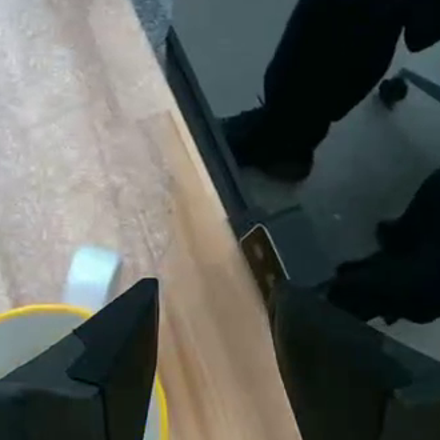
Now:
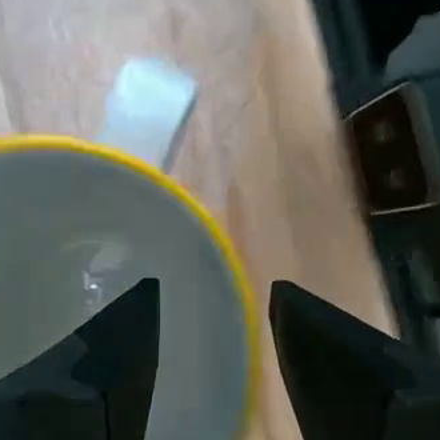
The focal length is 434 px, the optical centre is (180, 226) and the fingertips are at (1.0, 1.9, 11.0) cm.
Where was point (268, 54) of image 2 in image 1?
[182, 202]
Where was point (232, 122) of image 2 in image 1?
[163, 255]
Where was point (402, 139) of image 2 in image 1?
[271, 253]
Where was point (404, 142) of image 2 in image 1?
[273, 255]
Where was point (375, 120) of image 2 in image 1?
[254, 243]
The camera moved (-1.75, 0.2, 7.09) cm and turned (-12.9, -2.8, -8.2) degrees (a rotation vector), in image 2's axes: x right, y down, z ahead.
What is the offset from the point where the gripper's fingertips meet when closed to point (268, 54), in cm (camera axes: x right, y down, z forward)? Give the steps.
Same point in image 1: (182, 202)
Lens distortion: small
Corrected for the turn = (182, 202) rotated by (12.9, 2.8, 8.2) degrees = (214, 103)
Parallax in x = 214 - 268 = -54 px
Pixels from centre = 214 - 180 = 34 px
Depth = (focal length × move right - pixels from centre × move ahead) / parallax = (434 × (-1.75) - 34 × 7.09) / (-54) = (-759.5 - 241.06) / (-54) = -1000.56 / (-54) = 18.5 cm
Right of the camera = (x - centre x) × depth / focal length = (268 - 180) × 18.5 / 434 = 3.8 cm
Down from the camera = (y - centre y) × depth / focal length = (54 - 226) × 18.5 / 434 = -7.3 cm
Offset = (right, down, depth) - fingertips = (3.8, -7.3, 18.5) - (1.0, 1.9, 11.0) = (2.8, -9.2, 7.5) cm
Would closing now pinch that exact spot? no
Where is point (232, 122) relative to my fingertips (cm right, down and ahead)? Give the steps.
Same point in image 1: (163, 255)
Lens distortion: small
Corrected for the turn = (163, 255) rotated by (12.9, 2.8, 8.2) degrees = (187, 156)
Parallax in x = 187 - 232 = -45 px
Pixels from centre = 187 - 180 = 7 px
Depth = (focal length × move right - pixels from centre × move ahead) / parallax = (434 × (-1.75) - 7 × 7.09) / (-45) = (-759.5 - 49.63) / (-45) = -809.13 / (-45) = 18.0 cm
Right of the camera = (x - centre x) × depth / focal length = (232 - 180) × 18.0 / 434 = 2.2 cm
Down from the camera = (y - centre y) × depth / focal length = (122 - 226) × 18.0 / 434 = -4.3 cm
Offset = (right, down, depth) - fingertips = (2.2, -4.3, 18.0) - (1.0, 1.9, 11.0) = (1.2, -6.2, 7.0) cm
Would closing now pinch that exact spot? no
